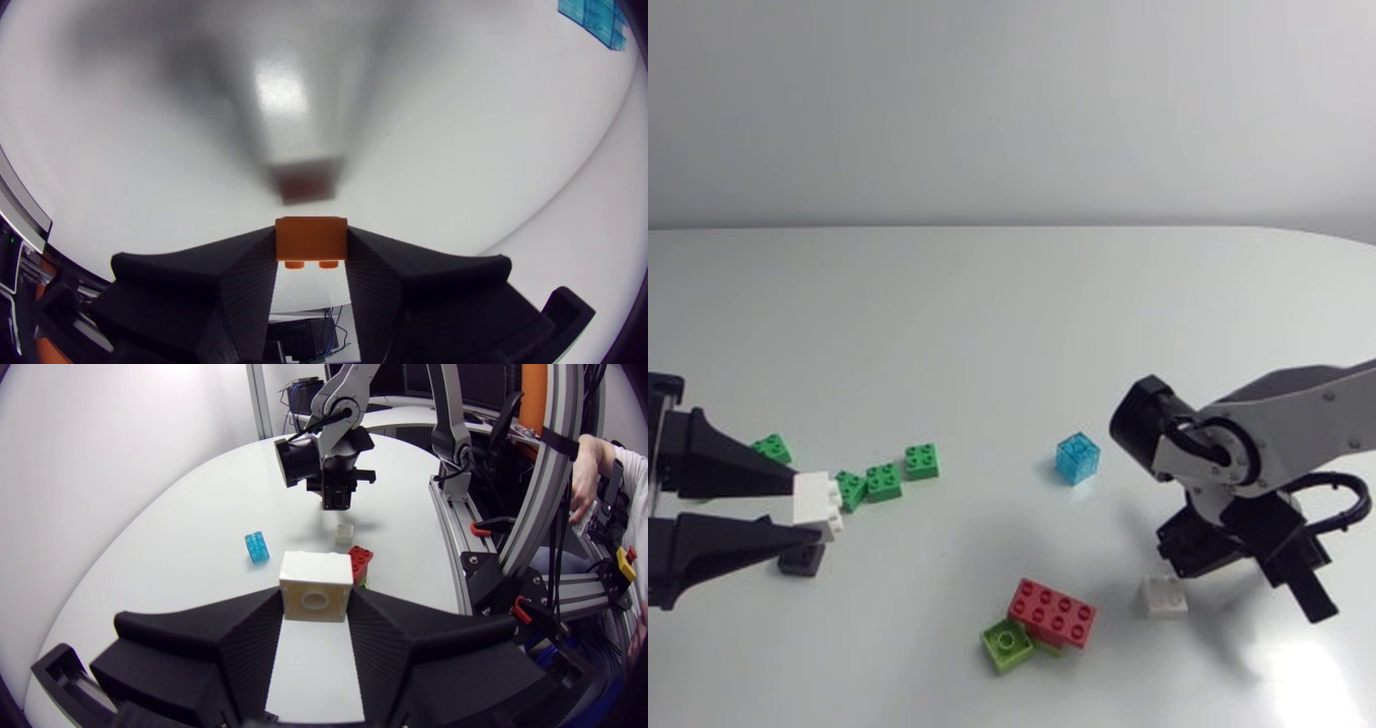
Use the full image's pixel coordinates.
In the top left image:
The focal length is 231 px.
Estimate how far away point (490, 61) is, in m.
0.070
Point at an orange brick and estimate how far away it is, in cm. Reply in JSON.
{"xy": [311, 240], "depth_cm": 9.5}
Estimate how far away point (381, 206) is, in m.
0.151
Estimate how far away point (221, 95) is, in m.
0.070
